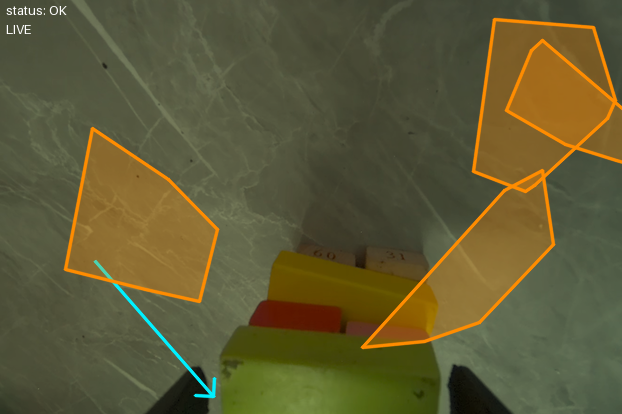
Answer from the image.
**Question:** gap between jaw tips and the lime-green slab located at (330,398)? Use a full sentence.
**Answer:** Measured from the fingertips, the lime-green slab located at (330,398) is 0.8cm away.

